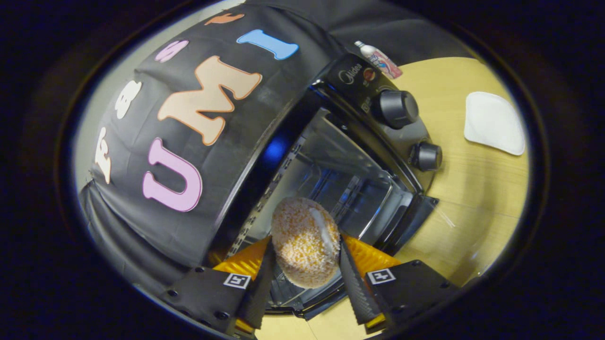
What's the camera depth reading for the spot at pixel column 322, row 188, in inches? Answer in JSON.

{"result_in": 13}

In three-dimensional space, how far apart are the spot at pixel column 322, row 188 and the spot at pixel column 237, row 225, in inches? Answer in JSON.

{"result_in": 10}

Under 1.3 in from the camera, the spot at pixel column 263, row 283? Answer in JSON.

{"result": false}

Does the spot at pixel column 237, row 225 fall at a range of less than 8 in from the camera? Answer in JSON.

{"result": true}

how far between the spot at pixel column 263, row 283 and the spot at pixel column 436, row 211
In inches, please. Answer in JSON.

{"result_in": 8}

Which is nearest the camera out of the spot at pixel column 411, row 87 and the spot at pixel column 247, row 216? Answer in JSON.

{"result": "spot at pixel column 247, row 216"}

